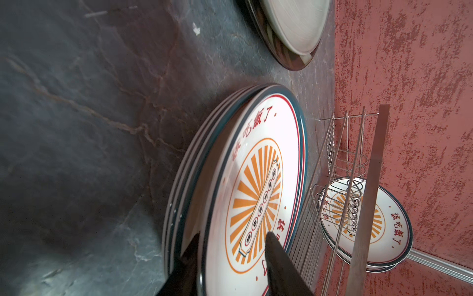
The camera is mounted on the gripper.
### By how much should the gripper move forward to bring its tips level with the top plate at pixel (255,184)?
Looks like 5.6 cm.

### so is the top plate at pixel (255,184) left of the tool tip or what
no

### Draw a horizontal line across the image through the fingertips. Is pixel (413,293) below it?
Yes.

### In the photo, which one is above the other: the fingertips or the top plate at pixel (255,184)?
In the photo, the top plate at pixel (255,184) is above the fingertips.

